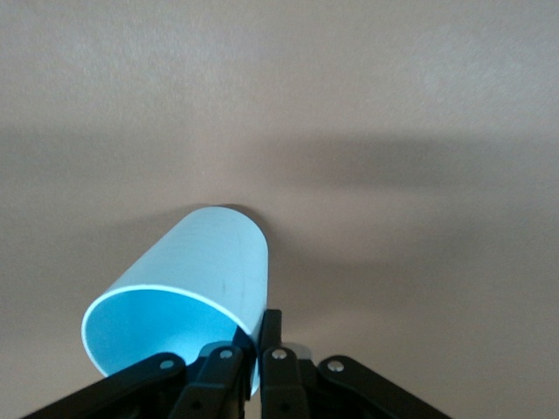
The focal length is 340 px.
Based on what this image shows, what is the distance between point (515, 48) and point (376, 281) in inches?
6.16

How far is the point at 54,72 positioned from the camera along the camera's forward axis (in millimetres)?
184

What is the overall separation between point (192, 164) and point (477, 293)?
0.206 m

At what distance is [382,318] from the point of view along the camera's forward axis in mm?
233

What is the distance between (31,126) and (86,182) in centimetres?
4.2

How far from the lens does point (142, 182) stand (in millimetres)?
203

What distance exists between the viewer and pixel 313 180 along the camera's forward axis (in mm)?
204

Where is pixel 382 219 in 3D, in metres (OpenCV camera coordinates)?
(0.063, 0.004, 0.212)

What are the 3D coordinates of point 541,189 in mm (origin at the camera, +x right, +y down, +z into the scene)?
(161, -15, 208)

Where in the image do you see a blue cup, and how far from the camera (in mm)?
(196, 279), 123 mm

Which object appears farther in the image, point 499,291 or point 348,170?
point 499,291

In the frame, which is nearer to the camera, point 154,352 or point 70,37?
point 154,352

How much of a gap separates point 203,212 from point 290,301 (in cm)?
8.6

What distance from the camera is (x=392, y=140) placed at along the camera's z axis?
0.198m

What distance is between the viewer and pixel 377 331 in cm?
23.7

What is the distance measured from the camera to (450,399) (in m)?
0.256

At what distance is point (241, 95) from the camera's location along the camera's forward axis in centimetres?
18.9

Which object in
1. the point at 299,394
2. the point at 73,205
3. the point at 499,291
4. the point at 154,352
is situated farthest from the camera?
the point at 499,291
